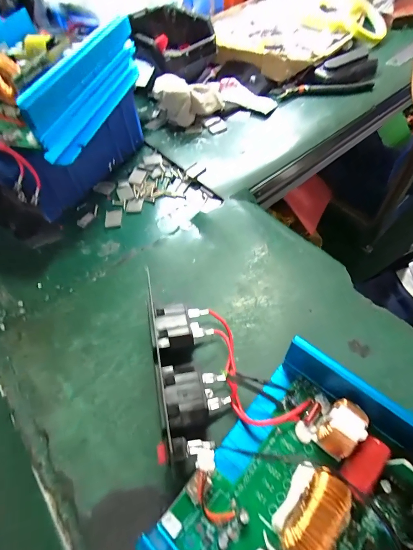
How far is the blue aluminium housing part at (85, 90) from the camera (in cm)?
30.6
